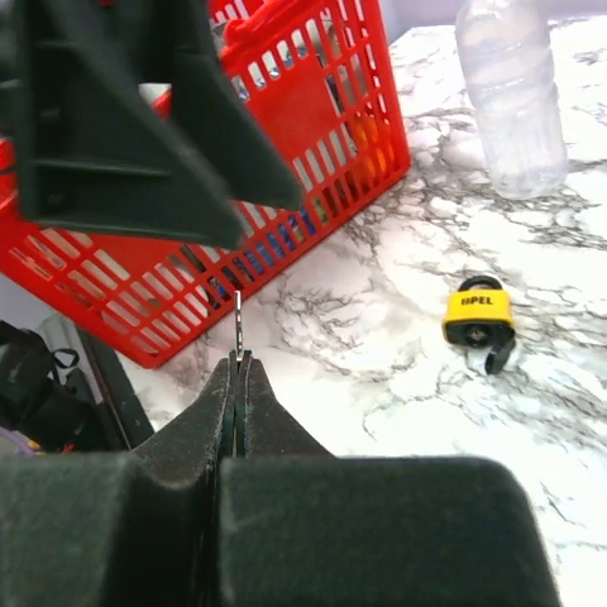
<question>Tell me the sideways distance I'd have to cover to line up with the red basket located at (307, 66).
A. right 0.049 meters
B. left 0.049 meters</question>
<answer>A. right 0.049 meters</answer>
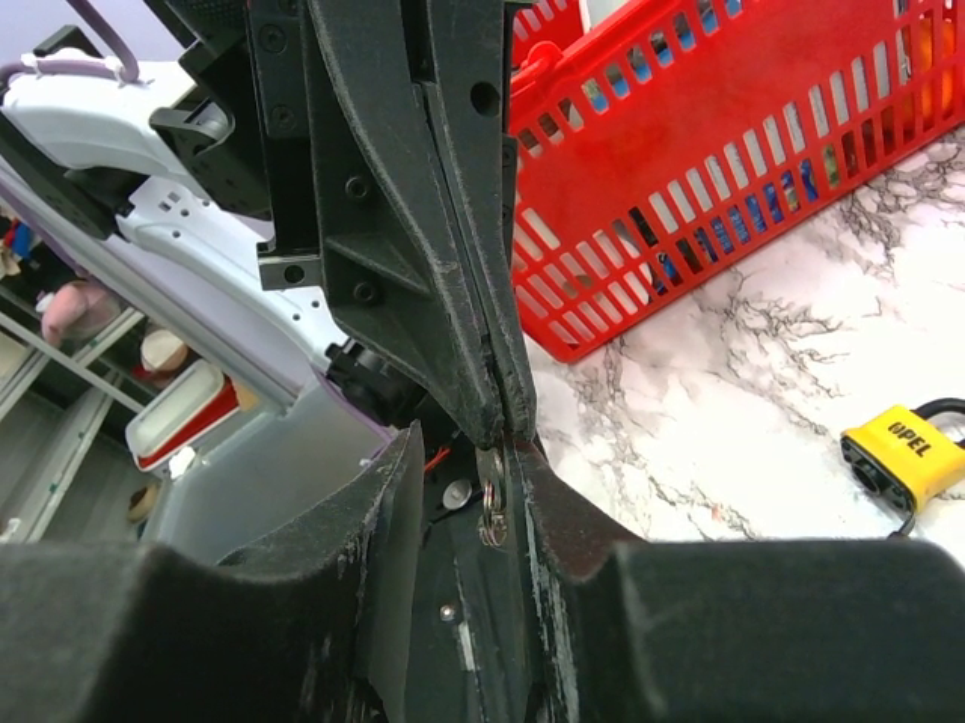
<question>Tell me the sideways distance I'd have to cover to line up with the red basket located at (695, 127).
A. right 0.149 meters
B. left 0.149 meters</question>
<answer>A. right 0.149 meters</answer>
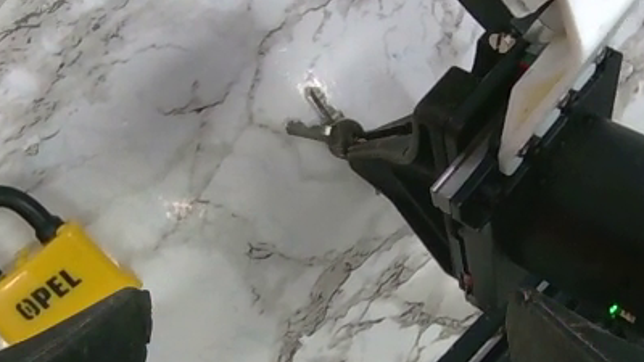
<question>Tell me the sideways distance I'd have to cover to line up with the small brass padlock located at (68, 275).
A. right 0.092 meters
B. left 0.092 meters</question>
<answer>B. left 0.092 meters</answer>
